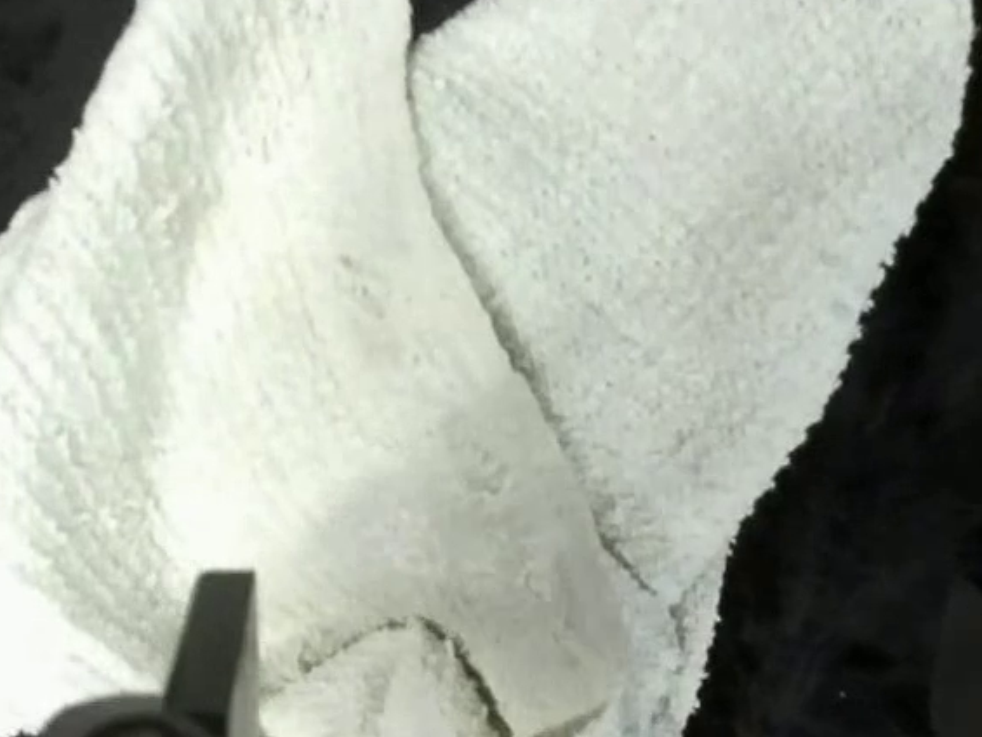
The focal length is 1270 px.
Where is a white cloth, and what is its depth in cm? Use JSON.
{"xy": [205, 388], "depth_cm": 23.1}
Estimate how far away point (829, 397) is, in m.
0.235
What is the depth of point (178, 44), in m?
0.209
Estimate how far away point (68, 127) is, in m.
0.242
